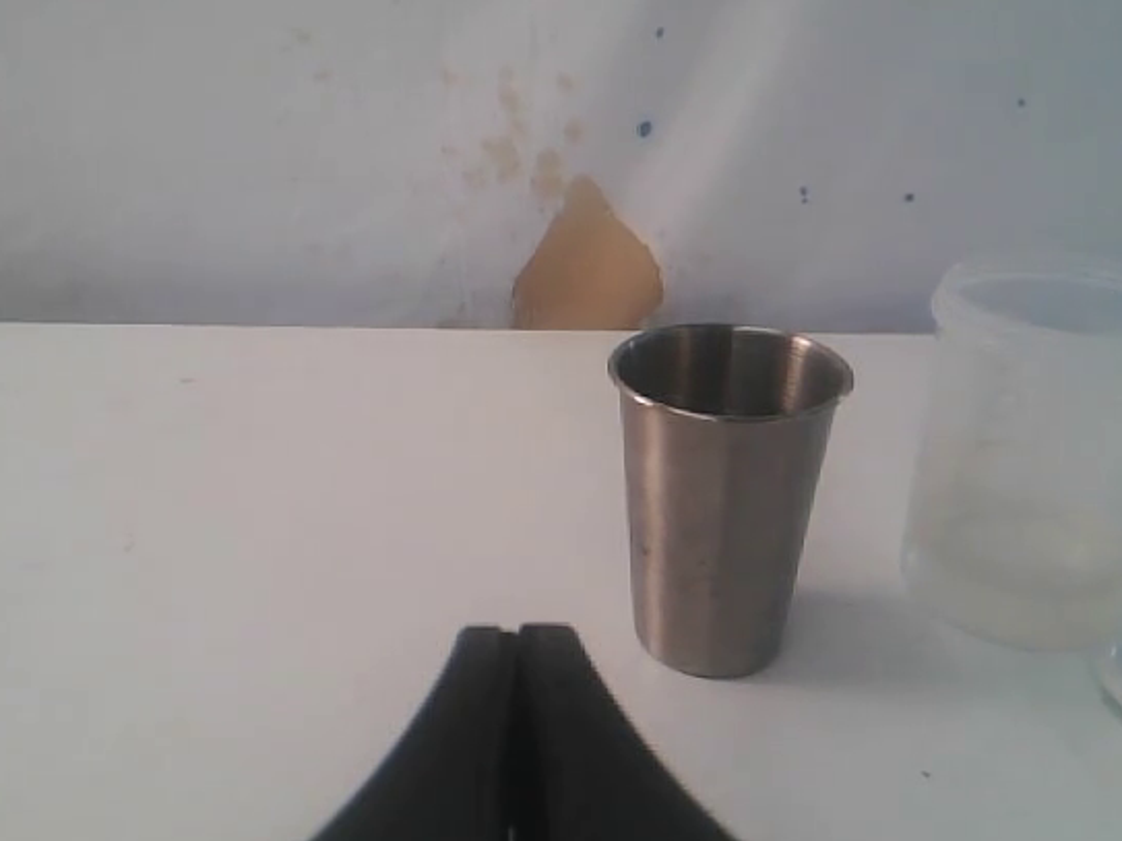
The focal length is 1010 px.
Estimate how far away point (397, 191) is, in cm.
71.2
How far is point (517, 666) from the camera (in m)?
0.102
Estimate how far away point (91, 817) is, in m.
0.340
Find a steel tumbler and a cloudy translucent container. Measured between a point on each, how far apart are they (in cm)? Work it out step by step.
Steel tumbler: pixel (728, 499), depth ≈ 35.0 cm
Cloudy translucent container: pixel (1050, 459), depth ≈ 37.3 cm
Offset in the image plane ≈ 12.2 cm
Depth offset = 37.3 − 35.0 = 2.3 cm
Straight-line distance = √(offset in the image plane² + depth offset²) = √(12.2² + 2.3²) = 12.4 cm
